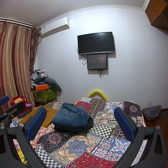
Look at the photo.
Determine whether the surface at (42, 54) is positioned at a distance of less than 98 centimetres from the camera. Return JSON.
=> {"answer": false}
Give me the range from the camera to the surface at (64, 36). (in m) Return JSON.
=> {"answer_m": 1.648}
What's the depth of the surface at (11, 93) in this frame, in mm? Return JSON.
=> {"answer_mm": 1155}
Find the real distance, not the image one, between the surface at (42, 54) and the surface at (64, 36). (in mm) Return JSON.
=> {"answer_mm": 842}
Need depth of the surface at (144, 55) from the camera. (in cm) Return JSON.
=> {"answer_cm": 119.2}
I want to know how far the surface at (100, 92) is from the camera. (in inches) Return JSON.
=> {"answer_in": 63.9}
